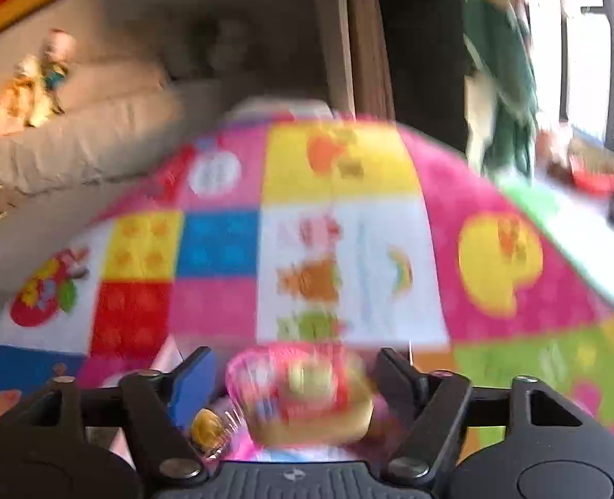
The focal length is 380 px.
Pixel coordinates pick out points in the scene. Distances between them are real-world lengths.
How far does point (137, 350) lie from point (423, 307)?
0.314 meters

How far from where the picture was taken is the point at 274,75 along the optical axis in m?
1.145

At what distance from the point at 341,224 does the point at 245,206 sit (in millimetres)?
121

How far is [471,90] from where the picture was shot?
1218mm

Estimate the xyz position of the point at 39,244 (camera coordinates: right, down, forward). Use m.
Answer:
(-0.708, -0.019, 0.852)

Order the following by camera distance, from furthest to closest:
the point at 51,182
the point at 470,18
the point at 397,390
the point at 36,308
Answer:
1. the point at 51,182
2. the point at 470,18
3. the point at 36,308
4. the point at 397,390

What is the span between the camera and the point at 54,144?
1183 millimetres

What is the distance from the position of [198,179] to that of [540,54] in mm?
2965

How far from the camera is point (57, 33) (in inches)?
44.28

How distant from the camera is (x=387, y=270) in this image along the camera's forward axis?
0.419 meters

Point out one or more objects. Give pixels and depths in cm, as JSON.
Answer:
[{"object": "beige sofa", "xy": [45, 156], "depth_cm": 120.3}]

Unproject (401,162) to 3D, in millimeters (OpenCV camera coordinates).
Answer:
(126, -116, 500)

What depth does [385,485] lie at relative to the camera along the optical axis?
52 millimetres

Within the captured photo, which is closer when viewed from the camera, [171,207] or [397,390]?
[397,390]

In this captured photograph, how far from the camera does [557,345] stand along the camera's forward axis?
0.341 meters

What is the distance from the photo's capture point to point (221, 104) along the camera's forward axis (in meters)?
1.106

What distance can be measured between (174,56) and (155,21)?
20.2 cm

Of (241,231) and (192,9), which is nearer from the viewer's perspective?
(241,231)
